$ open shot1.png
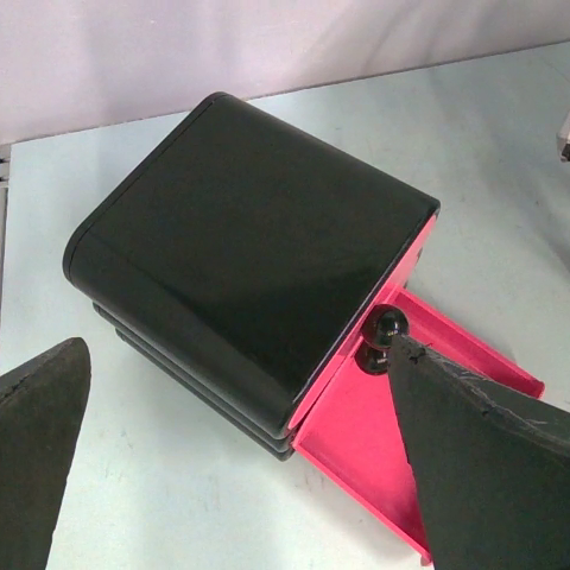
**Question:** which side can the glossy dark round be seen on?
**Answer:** right

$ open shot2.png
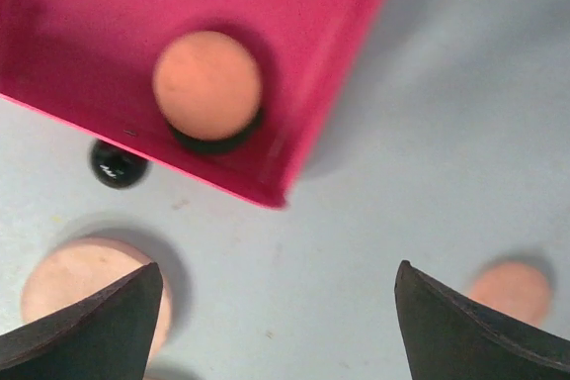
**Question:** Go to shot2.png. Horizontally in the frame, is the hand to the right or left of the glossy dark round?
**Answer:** right

